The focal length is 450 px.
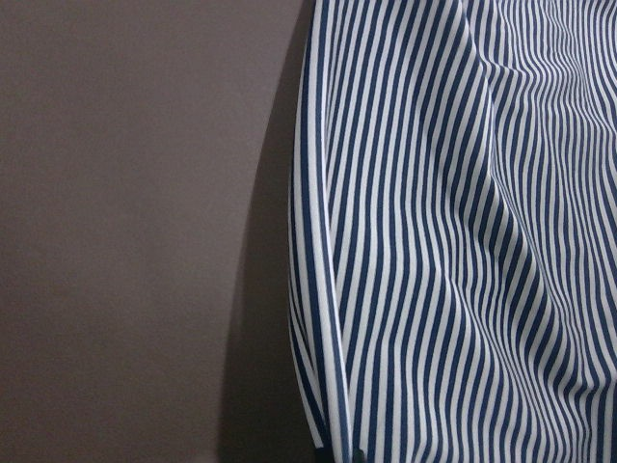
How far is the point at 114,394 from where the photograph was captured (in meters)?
0.149

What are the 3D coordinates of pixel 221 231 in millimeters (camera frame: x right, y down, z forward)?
(-34, -1, 175)

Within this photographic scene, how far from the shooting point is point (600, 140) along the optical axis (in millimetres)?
284

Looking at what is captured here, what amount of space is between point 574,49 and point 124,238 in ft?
1.008

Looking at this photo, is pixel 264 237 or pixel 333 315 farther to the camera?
pixel 264 237

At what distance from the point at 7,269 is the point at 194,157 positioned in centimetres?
7.3

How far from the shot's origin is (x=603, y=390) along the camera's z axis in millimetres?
242

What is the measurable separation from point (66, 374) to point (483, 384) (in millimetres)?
175

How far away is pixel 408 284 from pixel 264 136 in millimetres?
90

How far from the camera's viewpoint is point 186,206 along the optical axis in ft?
0.559

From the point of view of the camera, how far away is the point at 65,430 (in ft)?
0.462

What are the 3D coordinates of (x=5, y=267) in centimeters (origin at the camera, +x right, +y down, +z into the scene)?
(-9.6, 1.1, 14.1)

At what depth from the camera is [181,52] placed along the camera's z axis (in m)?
0.180

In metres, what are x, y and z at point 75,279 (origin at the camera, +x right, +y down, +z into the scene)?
(-0.078, 0.015, 0.150)

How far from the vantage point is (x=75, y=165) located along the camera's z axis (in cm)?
15.5

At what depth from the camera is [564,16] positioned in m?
0.302

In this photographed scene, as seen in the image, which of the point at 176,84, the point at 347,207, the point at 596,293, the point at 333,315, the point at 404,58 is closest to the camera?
the point at 333,315

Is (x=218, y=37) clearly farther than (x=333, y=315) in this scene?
Yes

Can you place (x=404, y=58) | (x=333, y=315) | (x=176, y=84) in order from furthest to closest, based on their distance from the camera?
1. (x=404, y=58)
2. (x=176, y=84)
3. (x=333, y=315)

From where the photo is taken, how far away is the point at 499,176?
24.3cm

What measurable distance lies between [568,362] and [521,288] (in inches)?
1.94

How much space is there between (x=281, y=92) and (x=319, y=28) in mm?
38

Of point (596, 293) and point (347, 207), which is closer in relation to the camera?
point (347, 207)
